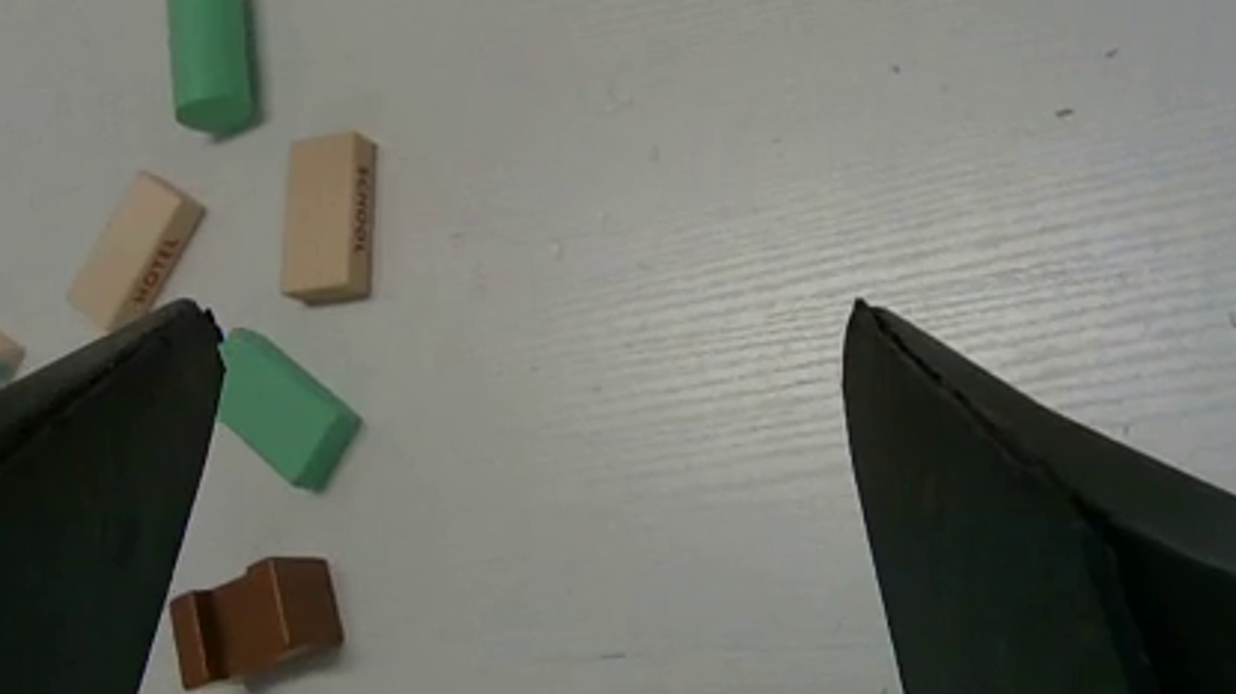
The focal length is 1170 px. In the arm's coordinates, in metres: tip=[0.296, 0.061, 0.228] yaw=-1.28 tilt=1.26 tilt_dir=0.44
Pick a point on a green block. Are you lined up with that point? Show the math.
Green block: at (287, 406)
Spot straight below the gripper: (869, 492)
Offset right in the picture ≈ -0.194 m
Offset up in the picture ≈ 0.035 m
Picture right, in the arm's axes = (cos(yaw), sin(yaw)) = (cos(-1.28), sin(-1.28)) = (0.287, -0.958)
Picture up, in the arm's axes = (-sin(yaw), cos(yaw)) = (0.958, 0.287)
Move = offset right × picture right + offset up × picture up = -0.194 × (0.287, -0.958) + 0.035 × (0.958, 0.287) = (-0.022, 0.196) m
New position = tip + move = (0.296, 0.061) + (-0.022, 0.196) = (0.274, 0.257) m
Distance to move = √((-0.022)² + 0.196²) = 0.197 m
Lined up (within 0.02 m)? 0.197 ≥ 0.02, so no
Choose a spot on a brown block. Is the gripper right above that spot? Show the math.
Brown block: at (254, 621)
Spot straight below the gripper: (869, 492)
Offset right in the picture ≈ -0.193 m
Offset up in the picture ≈ -0.036 m
Picture right, in the arm's axes = (cos(yaw), sin(yaw)) = (cos(-1.28), sin(-1.28)) = (0.287, -0.958)
Picture up, in the arm's axes = (-sin(yaw), cos(yaw)) = (0.958, 0.287)
Move = offset right × picture right + offset up × picture up = -0.193 × (0.287, -0.958) + (-0.036) × (0.958, 0.287) = (-0.090, 0.175) m
New position = tip + move = (0.296, 0.061) + (-0.090, 0.175) = (0.206, 0.236) m
Distance to move = √((-0.090)² + 0.175²) = 0.197 m
Lined up (within 0.02 m)? 0.197 ≥ 0.02, so no
